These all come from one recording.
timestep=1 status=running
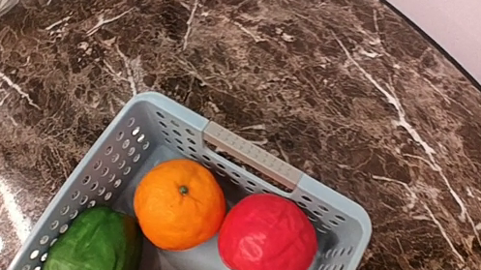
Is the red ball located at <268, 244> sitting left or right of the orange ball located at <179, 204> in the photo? right
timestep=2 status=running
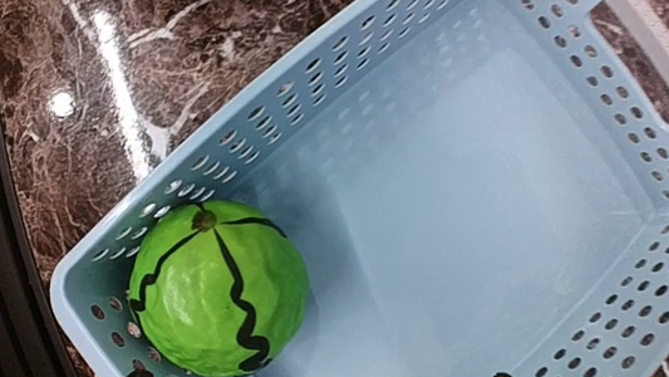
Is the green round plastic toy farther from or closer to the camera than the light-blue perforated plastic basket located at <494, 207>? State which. closer
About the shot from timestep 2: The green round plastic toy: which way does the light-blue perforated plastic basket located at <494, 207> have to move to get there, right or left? left
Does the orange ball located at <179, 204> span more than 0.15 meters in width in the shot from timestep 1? no
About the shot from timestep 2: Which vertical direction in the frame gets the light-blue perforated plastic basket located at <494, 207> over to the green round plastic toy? down
